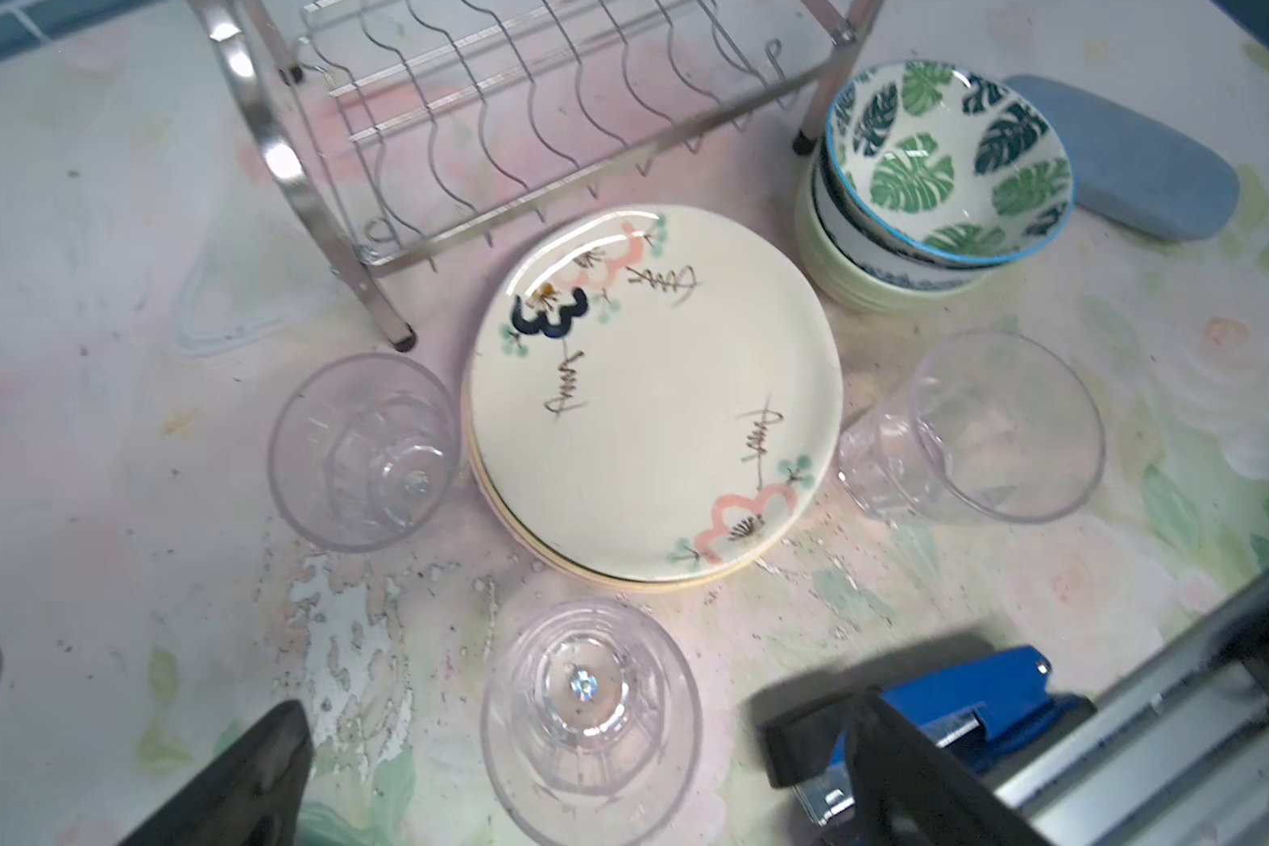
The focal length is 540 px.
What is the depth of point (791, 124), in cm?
39.8
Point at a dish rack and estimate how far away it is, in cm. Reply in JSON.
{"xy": [521, 45], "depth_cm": 41.8}
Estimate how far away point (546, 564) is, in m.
0.31
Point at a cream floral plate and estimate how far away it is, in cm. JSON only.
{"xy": [655, 374], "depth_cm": 31.1}
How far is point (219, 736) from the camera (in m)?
0.29
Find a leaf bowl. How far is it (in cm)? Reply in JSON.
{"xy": [951, 166], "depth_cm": 31.6}
